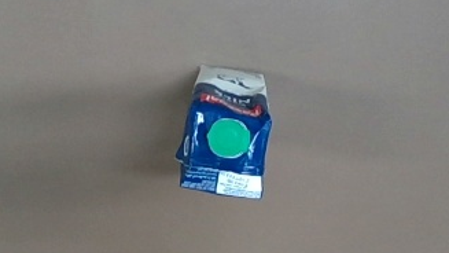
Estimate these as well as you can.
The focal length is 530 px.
A grasp on the green cap requires a jaw opening of about 3.5 cm.
Relative to the camera, the green cap sits at a depth of 43.3 cm.
